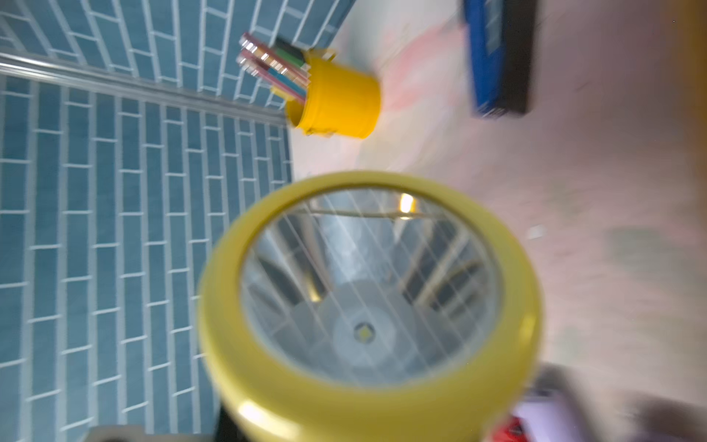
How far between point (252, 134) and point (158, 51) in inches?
9.90

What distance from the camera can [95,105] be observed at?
1.784 ft

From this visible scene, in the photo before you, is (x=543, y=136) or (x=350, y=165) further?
(x=350, y=165)

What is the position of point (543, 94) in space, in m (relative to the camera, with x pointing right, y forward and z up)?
(0.156, 0.208, 0.105)

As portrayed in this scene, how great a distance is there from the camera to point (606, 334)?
0.18 metres

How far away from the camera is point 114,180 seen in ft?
1.80

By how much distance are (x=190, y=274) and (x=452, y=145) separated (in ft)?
2.08

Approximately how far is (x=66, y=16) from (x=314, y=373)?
72.0 cm

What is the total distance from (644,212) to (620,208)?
0.45 inches

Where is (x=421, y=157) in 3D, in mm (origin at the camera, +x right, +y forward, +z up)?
(82, 317, 85)

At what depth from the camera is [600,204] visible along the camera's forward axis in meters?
0.18

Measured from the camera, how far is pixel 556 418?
0.585 ft

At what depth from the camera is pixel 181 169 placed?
24.35 inches

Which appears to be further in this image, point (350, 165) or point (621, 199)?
point (350, 165)

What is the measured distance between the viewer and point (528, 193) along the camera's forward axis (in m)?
0.22

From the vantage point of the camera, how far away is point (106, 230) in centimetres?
53.0

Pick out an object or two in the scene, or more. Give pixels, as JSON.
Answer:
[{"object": "yellow head ring", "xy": [367, 298]}]

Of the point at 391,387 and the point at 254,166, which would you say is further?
the point at 254,166
